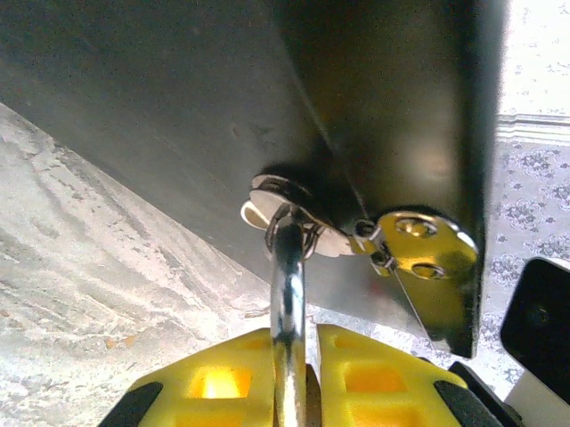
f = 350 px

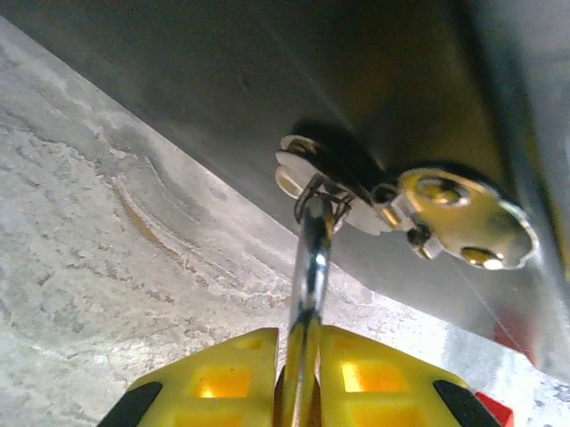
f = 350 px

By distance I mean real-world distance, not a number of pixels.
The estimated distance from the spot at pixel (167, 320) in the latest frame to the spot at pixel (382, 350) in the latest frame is 6 cm.
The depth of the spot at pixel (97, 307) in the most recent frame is 9 cm.
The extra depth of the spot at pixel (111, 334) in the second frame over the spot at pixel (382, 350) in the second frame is 2 cm.
